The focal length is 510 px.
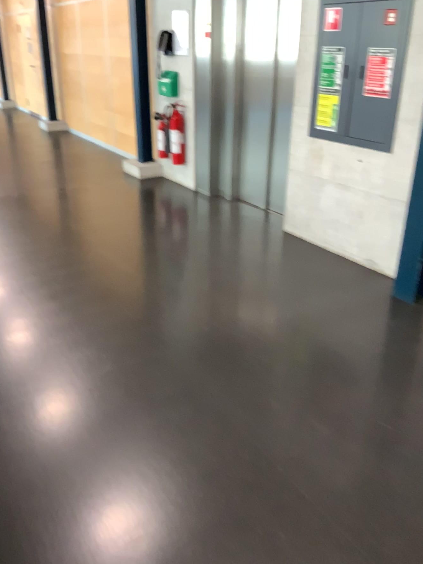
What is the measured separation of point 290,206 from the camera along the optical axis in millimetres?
4372

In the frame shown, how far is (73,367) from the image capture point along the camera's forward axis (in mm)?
2592

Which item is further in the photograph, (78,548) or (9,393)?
(9,393)

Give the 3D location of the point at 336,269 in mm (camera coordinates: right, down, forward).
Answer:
(916, -95, 3769)

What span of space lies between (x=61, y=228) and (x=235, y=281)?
1888mm

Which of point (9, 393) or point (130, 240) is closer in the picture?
point (9, 393)

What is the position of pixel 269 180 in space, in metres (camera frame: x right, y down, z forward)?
(0.56, -0.99, 4.97)

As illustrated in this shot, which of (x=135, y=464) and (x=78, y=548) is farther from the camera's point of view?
(x=135, y=464)

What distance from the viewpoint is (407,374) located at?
8.44 ft

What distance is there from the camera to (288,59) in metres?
4.40

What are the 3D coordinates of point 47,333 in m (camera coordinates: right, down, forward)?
(-0.93, 0.29, 2.89)

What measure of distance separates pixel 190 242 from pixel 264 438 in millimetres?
2322

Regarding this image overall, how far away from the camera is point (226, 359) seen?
2676 millimetres

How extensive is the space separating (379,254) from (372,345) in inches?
40.7

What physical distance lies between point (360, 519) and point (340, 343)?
1169 millimetres

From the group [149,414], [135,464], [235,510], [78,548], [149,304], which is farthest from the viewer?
[149,304]

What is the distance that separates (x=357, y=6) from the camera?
3.32 m

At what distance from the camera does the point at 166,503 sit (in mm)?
1844

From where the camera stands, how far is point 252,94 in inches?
193

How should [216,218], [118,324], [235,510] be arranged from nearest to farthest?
1. [235,510]
2. [118,324]
3. [216,218]

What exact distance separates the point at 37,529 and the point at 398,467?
4.41 feet

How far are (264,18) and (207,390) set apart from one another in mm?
3551

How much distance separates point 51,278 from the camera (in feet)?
11.7
